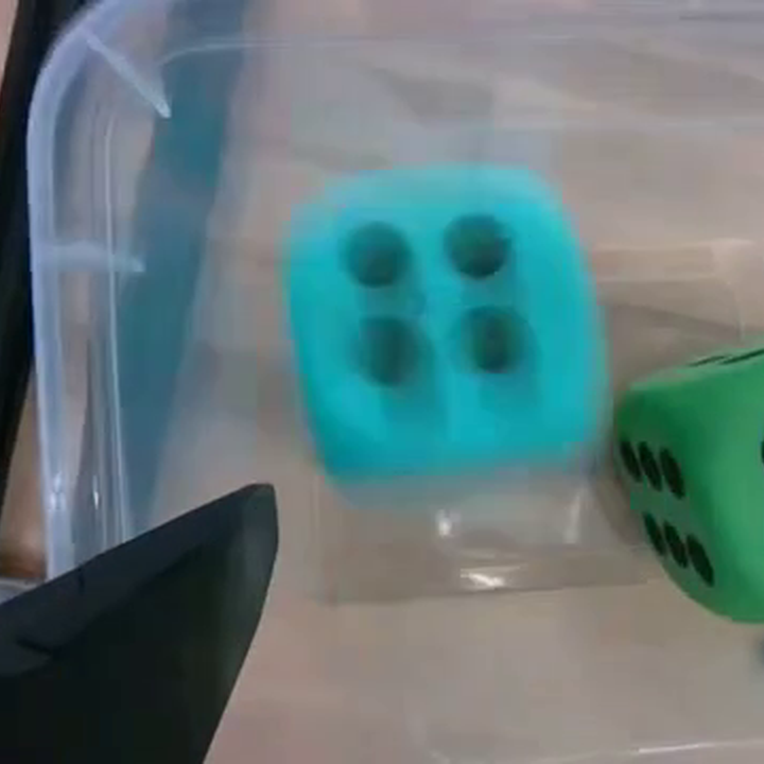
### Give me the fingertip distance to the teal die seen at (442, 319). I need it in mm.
90 mm

